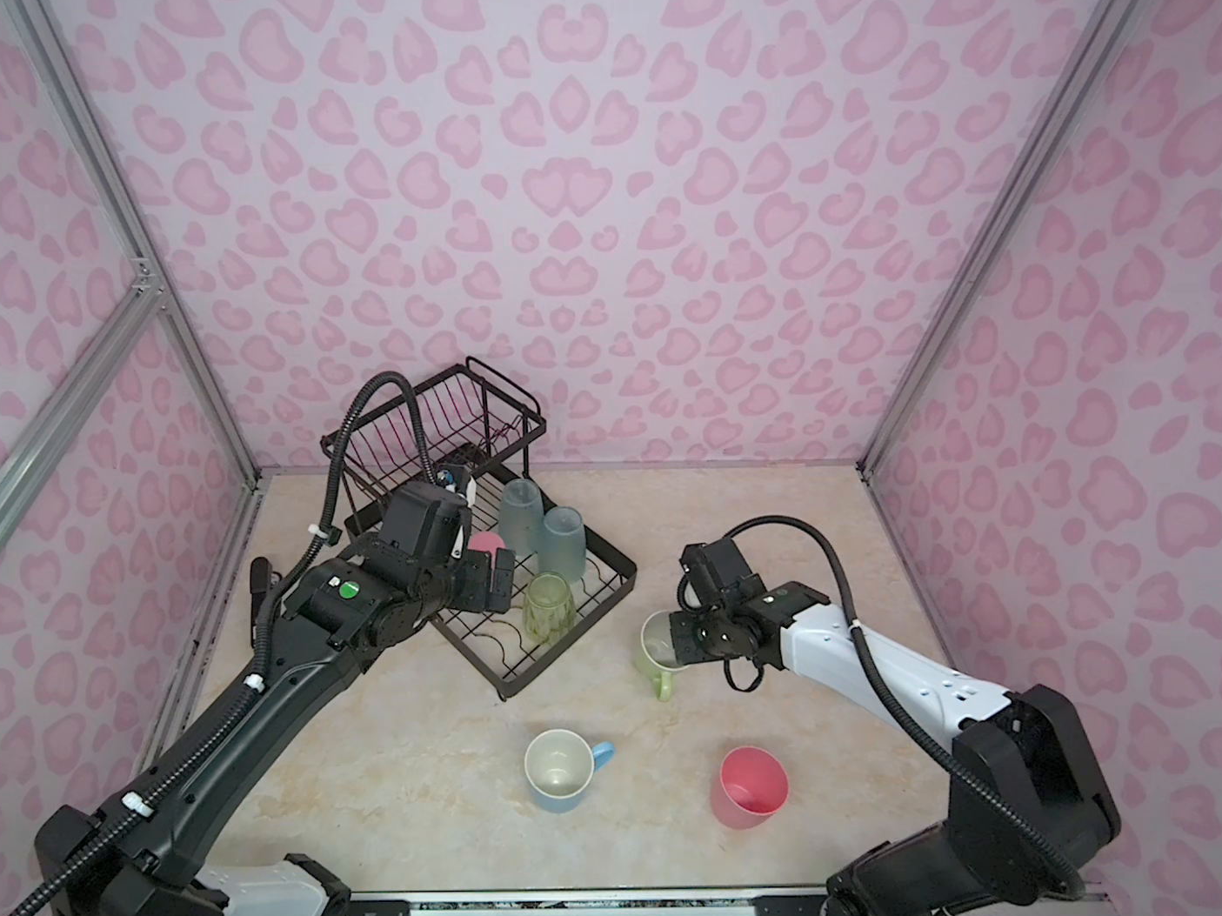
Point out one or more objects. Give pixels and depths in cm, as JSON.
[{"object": "blue mug white inside", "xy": [559, 765], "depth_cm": 86.0}, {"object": "green transparent cup", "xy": [550, 606], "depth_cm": 91.7}, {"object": "pink cup", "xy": [751, 786], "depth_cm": 84.8}]
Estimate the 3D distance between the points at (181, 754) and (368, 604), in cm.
15.5
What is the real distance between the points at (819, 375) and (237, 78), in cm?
95.4
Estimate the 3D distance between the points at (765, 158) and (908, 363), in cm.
45.4
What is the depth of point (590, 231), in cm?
93.2
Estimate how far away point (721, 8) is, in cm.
74.3
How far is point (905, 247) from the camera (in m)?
0.946
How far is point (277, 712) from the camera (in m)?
0.451
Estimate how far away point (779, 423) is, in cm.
119.5
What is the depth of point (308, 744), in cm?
89.7
